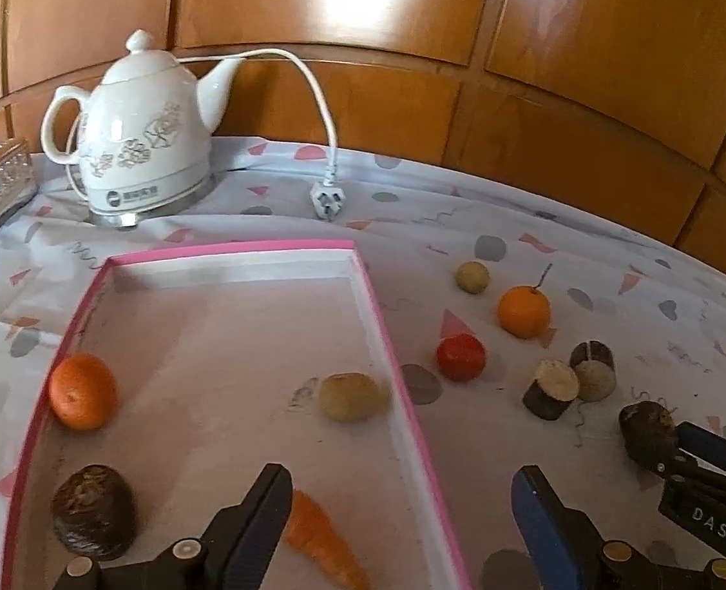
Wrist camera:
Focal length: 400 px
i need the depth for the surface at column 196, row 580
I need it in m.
0.060

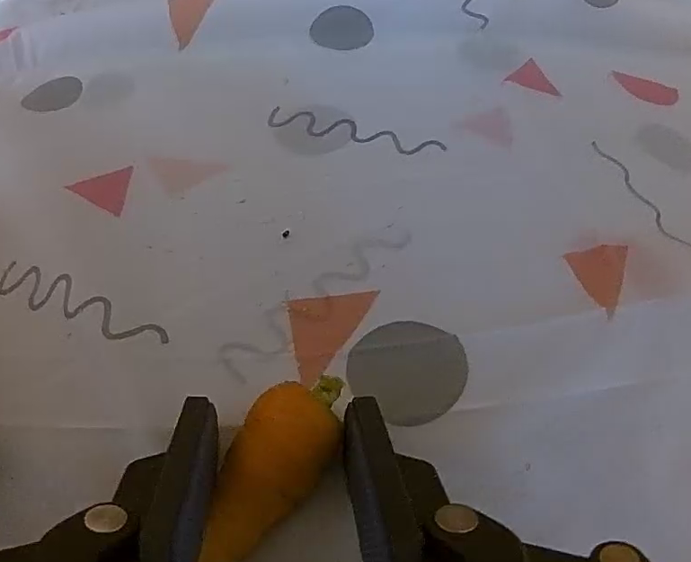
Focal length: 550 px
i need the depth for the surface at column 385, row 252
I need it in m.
0.161

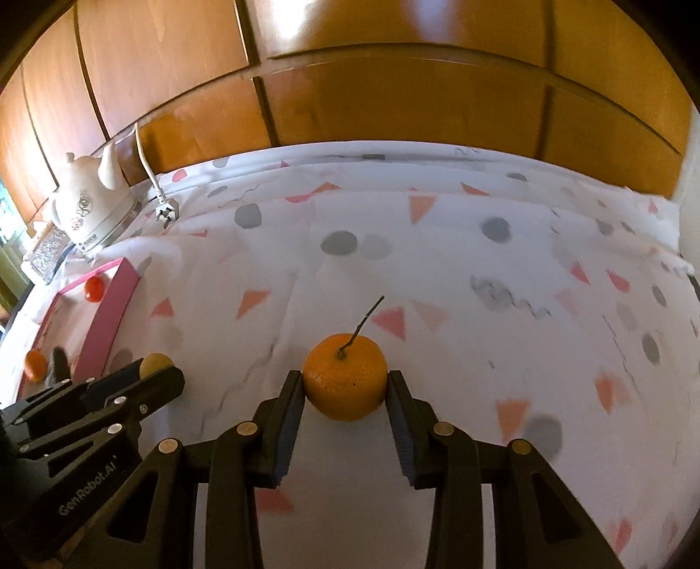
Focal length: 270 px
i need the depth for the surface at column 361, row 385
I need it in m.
0.101

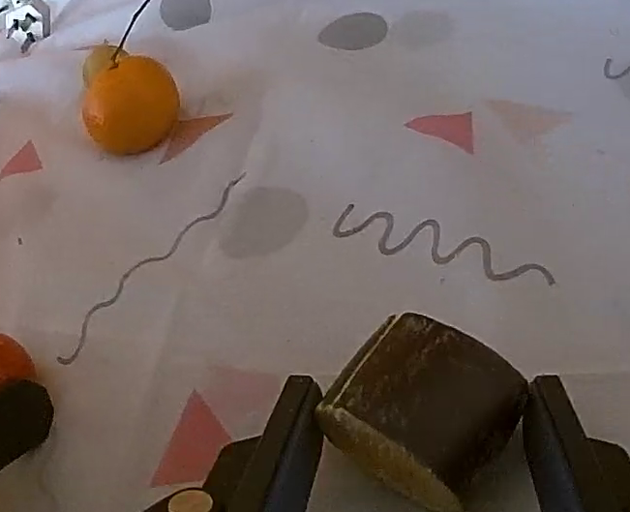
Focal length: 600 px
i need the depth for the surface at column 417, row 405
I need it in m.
0.100

